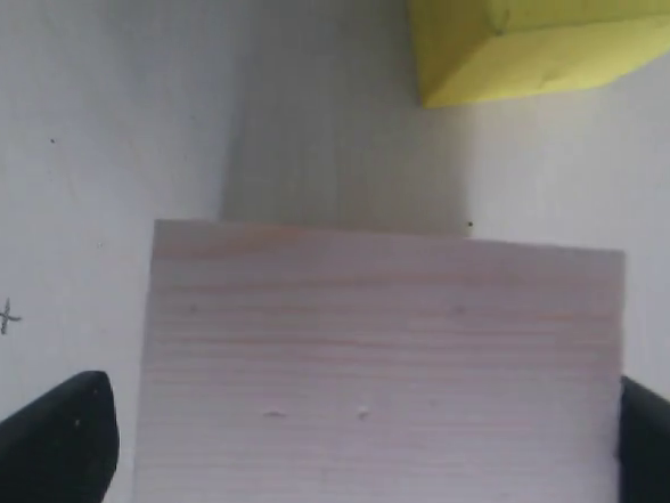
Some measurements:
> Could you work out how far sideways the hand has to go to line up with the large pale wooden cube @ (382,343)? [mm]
right 6 millimeters
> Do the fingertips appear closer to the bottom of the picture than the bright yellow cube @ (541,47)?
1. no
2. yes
2.
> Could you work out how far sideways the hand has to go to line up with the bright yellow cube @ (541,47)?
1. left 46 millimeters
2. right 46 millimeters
2.
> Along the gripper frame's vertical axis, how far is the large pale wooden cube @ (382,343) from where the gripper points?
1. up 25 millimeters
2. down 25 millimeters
1.
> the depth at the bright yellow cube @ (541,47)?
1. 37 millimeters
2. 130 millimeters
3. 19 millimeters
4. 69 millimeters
2.
